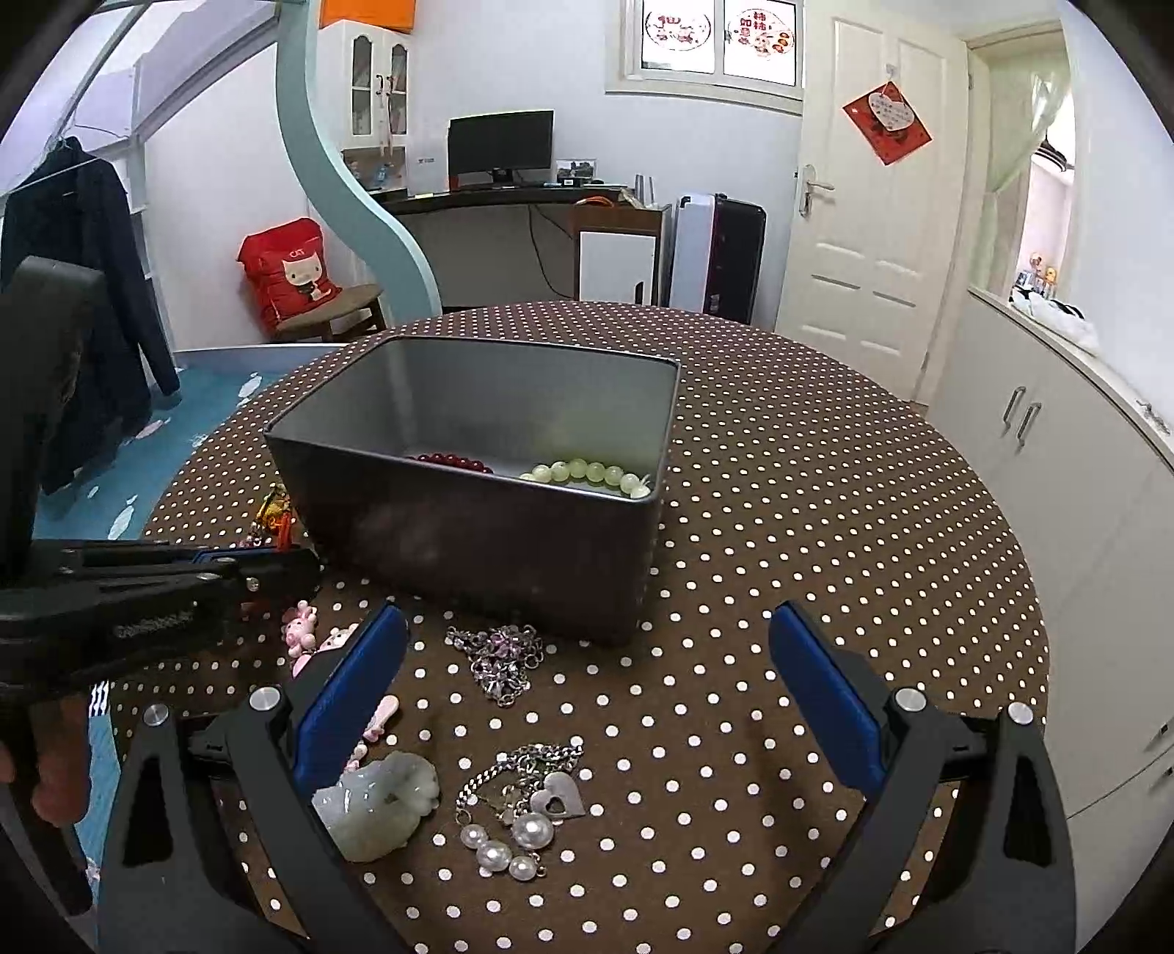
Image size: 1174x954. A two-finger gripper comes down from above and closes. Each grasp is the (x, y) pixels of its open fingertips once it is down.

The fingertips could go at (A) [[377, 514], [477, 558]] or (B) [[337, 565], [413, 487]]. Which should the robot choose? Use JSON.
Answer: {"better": "B", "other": "too_narrow"}

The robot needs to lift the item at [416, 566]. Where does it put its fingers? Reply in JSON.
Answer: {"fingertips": [[614, 491], [704, 512]]}

